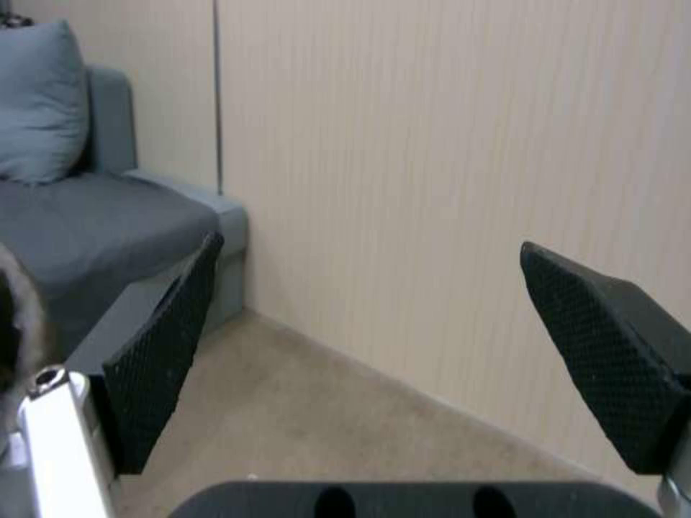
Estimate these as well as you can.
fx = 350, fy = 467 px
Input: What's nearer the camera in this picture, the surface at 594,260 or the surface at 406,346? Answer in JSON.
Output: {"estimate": "surface at 594,260"}
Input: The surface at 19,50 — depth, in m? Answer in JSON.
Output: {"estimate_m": 1.099}
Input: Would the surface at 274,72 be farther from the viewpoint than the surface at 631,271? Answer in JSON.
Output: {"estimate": true}
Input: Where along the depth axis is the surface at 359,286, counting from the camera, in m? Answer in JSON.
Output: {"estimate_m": 0.988}
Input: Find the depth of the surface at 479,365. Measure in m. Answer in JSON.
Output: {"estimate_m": 0.863}
